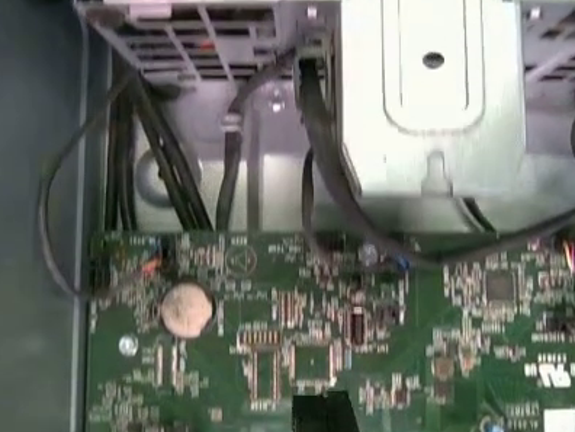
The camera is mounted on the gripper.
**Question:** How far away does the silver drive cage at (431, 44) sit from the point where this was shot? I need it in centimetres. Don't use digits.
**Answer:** Fifteen centimetres.

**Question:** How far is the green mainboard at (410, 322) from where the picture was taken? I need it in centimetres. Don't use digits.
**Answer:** Twenty-three centimetres.

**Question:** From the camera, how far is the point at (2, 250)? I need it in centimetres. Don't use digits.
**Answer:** Seventeen centimetres.

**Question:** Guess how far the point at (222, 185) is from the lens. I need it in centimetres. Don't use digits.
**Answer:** Twenty-four centimetres.

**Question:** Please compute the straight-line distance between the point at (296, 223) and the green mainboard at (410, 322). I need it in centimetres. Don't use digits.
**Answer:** Six centimetres.

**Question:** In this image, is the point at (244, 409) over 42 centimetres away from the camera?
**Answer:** No.

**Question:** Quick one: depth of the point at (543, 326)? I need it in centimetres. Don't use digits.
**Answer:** Twenty-three centimetres.

